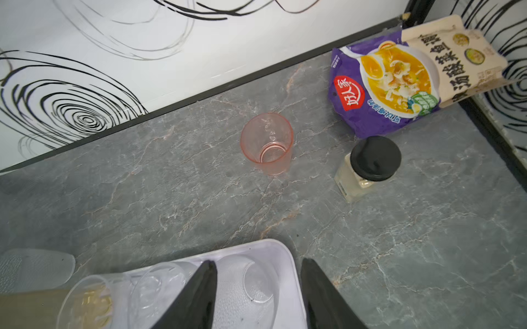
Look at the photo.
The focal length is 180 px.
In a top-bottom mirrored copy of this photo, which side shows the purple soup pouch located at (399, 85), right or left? right
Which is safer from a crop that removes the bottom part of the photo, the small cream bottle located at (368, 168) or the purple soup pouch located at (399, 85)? the purple soup pouch
